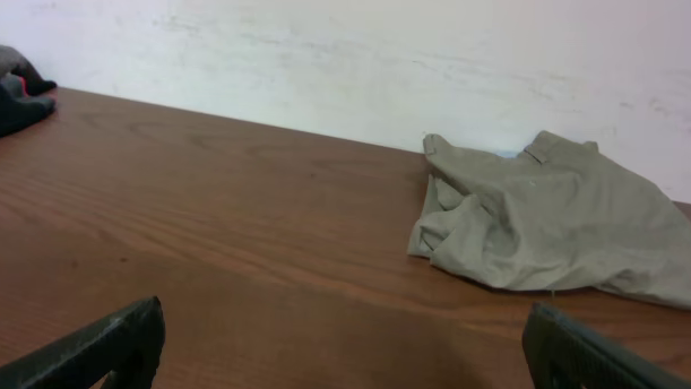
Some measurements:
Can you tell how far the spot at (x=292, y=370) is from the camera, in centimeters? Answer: 26.0 cm
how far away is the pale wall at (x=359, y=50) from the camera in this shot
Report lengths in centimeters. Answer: 55.1 cm
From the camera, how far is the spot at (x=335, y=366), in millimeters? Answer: 266 mm
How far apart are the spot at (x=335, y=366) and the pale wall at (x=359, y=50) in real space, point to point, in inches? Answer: 17.6 in
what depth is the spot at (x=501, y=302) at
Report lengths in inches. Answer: 13.4 in
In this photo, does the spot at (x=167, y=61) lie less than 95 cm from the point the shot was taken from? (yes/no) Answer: yes
